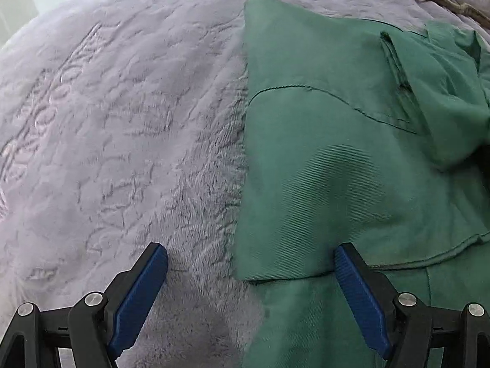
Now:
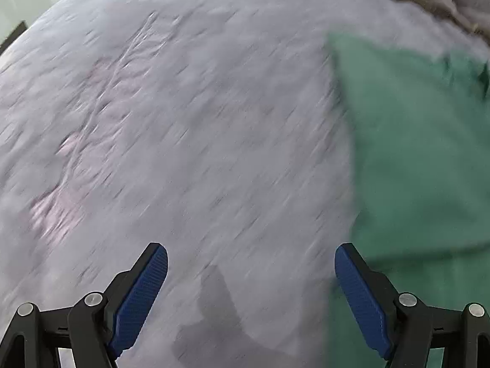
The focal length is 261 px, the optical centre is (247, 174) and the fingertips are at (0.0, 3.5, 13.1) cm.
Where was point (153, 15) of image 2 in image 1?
[99, 24]
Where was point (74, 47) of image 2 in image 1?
[27, 61]
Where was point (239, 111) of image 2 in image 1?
[144, 102]
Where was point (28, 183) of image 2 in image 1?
out of view
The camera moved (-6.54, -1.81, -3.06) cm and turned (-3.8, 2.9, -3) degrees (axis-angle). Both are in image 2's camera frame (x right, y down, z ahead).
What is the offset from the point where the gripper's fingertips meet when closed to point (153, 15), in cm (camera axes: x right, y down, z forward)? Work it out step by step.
In image 1: (99, 24)
Lens distortion: too large to triangulate
Estimated depth: about 23.3 cm
Right of the camera: about -10.2 cm
Down from the camera: about -17.2 cm
From the fingertips = (right, down, depth) - fingertips = (-10.2, -17.2, 23.3) - (0.0, 3.5, 13.1) = (-10.2, -20.7, 10.2) cm
Between the fingers? no
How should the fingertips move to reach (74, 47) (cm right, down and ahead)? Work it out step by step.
In image 1: (27, 61)
Lens distortion: too large to triangulate
Estimated depth: about 20.1 cm
Right of the camera: about -17.7 cm
Down from the camera: about -13.0 cm
From the fingertips = (right, down, depth) - fingertips = (-17.7, -13.0, 20.1) - (0.0, 3.5, 13.1) = (-17.7, -16.5, 7.0) cm
Between the fingers? no
